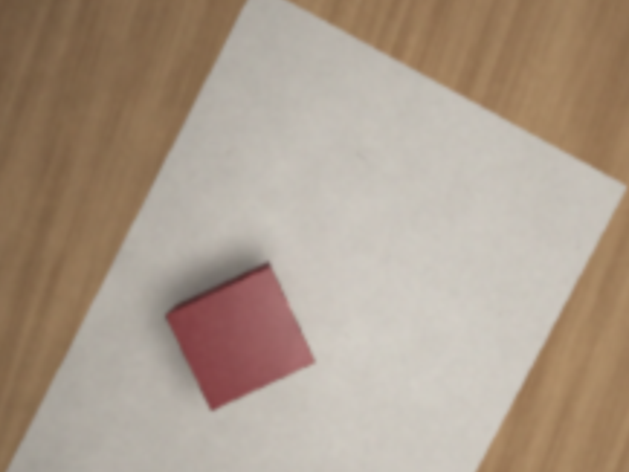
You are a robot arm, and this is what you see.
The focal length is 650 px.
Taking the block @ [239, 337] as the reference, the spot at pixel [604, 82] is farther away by 0.060 m.
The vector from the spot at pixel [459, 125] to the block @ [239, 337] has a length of 0.170 m.
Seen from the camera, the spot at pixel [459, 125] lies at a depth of 0.368 m.
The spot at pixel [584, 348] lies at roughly 0.378 m from the camera.
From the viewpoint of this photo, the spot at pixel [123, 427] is 0.353 m away.
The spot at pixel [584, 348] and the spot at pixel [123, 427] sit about 0.265 m from each other.
